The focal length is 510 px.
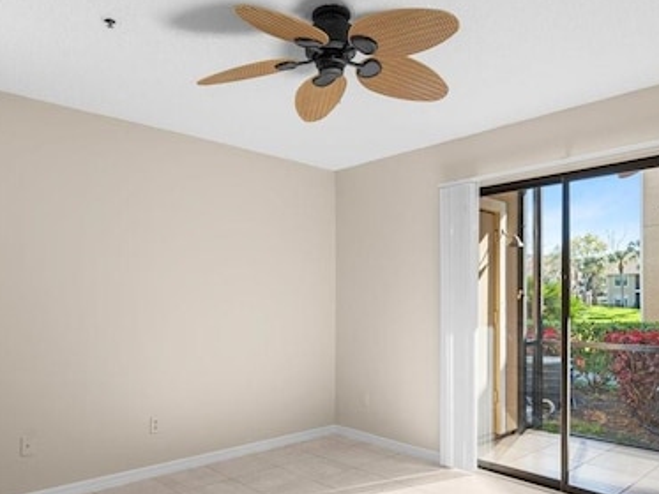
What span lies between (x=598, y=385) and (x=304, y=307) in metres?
2.43

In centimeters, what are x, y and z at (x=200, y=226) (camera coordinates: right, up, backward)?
(-102, 15, -401)

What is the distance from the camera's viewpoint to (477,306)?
13.1 ft

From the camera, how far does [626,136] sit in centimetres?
333

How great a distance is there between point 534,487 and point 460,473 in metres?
0.51

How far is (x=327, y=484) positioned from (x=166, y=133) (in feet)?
9.27

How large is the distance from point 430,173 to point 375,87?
192 centimetres

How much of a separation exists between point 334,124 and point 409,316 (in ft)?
5.59

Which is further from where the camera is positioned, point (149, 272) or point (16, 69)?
point (149, 272)

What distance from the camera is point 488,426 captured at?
4.04 meters

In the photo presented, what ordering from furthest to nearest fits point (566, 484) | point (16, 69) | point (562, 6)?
1. point (566, 484)
2. point (16, 69)
3. point (562, 6)

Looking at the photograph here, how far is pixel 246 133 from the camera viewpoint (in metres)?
3.98

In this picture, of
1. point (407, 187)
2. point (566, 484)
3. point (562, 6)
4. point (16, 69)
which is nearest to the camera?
point (562, 6)

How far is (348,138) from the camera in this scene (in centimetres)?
413

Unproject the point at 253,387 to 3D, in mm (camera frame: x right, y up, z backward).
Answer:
(-656, -1210, -4268)

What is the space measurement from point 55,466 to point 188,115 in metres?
2.49

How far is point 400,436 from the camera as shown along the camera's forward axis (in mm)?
4317

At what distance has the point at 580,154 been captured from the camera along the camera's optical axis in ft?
11.5

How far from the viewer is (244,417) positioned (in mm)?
4167

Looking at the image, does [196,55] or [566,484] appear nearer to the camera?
[196,55]

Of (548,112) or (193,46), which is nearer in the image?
(193,46)

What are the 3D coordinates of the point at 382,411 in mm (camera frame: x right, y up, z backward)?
(464, -1479, -4481)

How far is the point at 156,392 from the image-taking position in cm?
363
